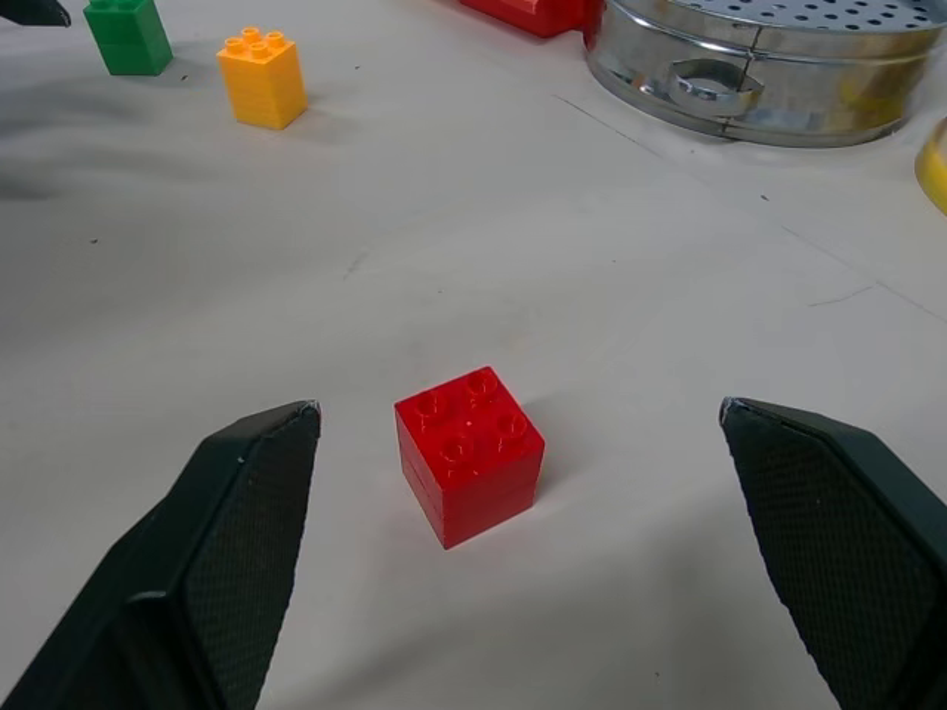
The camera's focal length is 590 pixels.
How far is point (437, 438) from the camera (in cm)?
15.0
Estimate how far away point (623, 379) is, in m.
0.20
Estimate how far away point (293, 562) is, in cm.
8.7
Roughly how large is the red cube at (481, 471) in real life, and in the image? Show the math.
Physical size: about 4.2 cm
Edges: (438, 385), (505, 519)
Size in pixels = sqrt((505 - 438)^2 + (519 - 385)^2) = 150 px
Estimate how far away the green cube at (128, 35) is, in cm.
34.7
